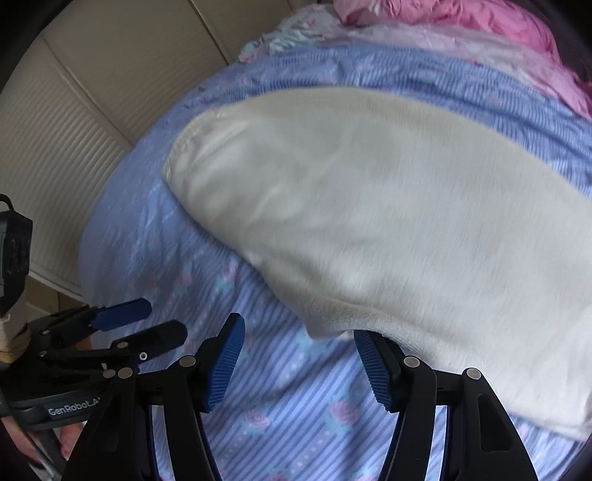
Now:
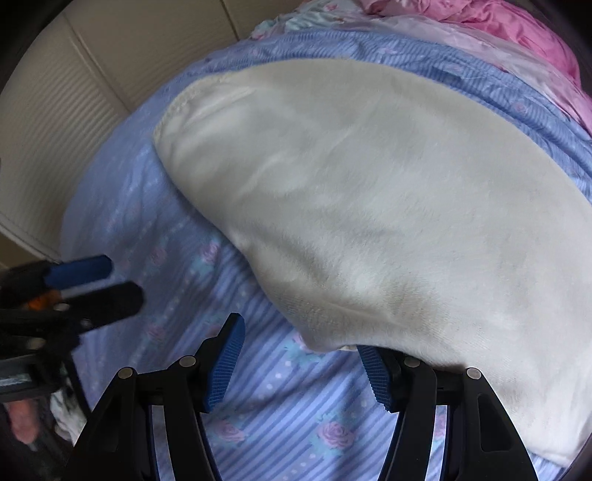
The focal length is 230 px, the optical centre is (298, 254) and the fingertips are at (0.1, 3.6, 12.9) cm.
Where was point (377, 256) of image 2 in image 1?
[359, 260]
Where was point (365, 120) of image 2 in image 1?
[347, 143]
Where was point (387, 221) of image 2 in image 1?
[369, 230]
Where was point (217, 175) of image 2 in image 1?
[228, 208]
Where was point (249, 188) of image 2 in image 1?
[256, 216]
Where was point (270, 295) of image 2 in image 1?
[281, 298]
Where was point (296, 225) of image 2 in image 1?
[295, 241]
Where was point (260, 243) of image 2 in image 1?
[269, 258]
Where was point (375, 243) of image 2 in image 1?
[358, 250]
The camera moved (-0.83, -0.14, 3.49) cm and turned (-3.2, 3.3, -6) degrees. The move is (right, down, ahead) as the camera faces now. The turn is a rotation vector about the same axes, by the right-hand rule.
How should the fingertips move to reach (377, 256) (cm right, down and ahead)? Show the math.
In image 1: (359, 260)
Lens distortion: small
Without the rotation = (359, 260) rotated by (3.2, -3.3, 6) degrees = (345, 253)
Parallax in x = 345 − 377 = -32 px
Pixels from centre = 345 − 298 = 47 px
Depth = (focal length × move right − pixels from centre × move ahead) ÷ parallax = (230 × (-0.83) − 47 × 3.49) ÷ (-32) = (-190.9 − 164.03) ÷ (-32) = -354.93 ÷ (-32) = 11.1 cm
Right of the camera ≈ 4.0 cm
Down from the camera ≈ 0.1 cm
Offset = (right, down, depth) − fingertips = (4.0, 0.1, 11.1) − (0.1, 3.6, 12.9) = (3.9, -3.5, -1.8) cm
Between the fingers? no
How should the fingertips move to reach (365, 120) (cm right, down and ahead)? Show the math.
In image 1: (347, 143)
Lens distortion: too large to triangulate
Estimated depth ≈ 16.2 cm
Right of the camera ≈ 5.5 cm
Down from the camera ≈ -11.2 cm
Offset = (right, down, depth) − fingertips = (5.5, -11.2, 16.2) − (0.1, 3.6, 12.9) = (5.4, -14.8, 3.3) cm
Between the fingers? no
